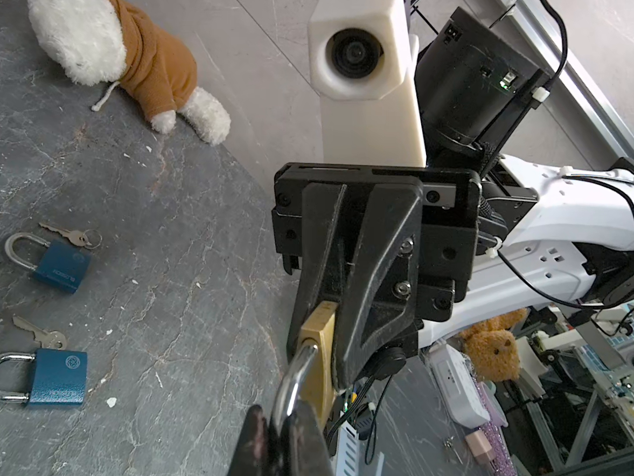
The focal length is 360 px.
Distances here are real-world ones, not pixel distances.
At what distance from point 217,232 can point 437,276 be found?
1.231ft

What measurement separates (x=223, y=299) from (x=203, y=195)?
6.56 inches

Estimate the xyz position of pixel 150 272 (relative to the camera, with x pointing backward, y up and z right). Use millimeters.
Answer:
(-373, -34, -180)

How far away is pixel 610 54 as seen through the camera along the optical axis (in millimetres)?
574

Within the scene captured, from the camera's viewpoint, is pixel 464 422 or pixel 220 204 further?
pixel 464 422

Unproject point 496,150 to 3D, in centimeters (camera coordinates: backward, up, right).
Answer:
(-25.1, 5.5, 11.7)

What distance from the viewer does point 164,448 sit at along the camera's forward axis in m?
0.290

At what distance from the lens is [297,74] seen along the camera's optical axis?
2.128ft

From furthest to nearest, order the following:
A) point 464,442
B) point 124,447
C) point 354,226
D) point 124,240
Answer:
1. point 464,442
2. point 124,240
3. point 124,447
4. point 354,226

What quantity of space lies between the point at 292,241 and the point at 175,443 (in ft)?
0.704

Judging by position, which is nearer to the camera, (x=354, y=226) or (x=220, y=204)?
(x=354, y=226)

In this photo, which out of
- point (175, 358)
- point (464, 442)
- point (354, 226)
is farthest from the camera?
point (464, 442)

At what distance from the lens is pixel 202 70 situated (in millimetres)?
668

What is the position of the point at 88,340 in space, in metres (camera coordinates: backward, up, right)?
(-0.286, -0.079, -0.191)

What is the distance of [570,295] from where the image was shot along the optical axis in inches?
16.19

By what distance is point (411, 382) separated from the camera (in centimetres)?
68.1

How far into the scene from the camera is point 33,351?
25.1 cm

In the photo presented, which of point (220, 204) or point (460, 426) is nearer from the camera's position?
point (220, 204)

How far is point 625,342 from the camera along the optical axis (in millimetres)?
745

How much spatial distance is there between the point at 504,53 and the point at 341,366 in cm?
17.6

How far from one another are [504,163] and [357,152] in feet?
0.646

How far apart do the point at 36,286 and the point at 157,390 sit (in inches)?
5.09

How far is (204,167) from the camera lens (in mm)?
566
